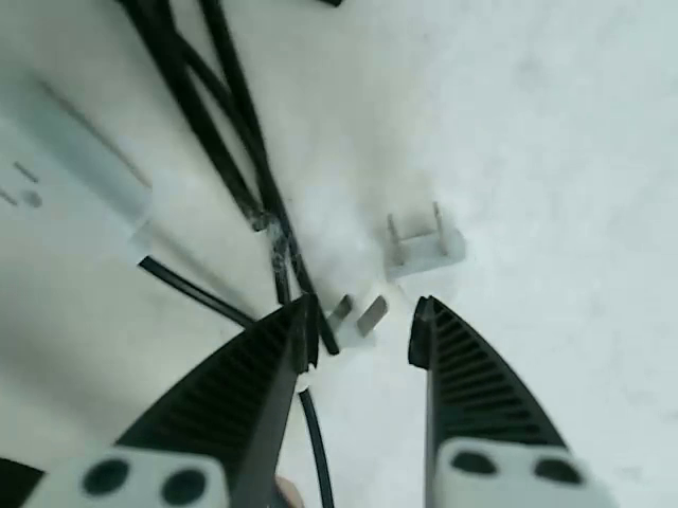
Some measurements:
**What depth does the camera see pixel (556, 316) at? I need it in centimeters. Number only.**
15.5

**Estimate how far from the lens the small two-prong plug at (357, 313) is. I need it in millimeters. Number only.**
163

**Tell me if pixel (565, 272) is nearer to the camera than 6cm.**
no

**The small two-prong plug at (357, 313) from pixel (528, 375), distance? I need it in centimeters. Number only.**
6.6

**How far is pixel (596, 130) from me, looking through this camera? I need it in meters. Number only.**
0.121

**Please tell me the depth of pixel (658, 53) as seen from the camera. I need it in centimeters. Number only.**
11.0

